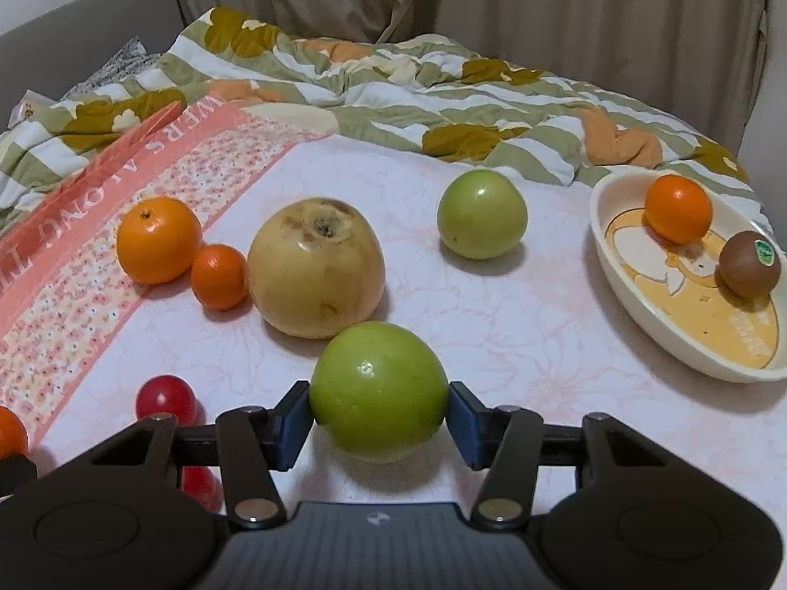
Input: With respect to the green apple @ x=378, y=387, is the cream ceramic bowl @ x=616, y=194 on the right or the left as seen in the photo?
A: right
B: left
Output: A: right
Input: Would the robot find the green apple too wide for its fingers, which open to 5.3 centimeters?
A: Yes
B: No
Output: B: No
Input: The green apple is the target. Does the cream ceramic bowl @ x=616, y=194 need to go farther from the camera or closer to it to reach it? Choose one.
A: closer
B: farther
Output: A: closer
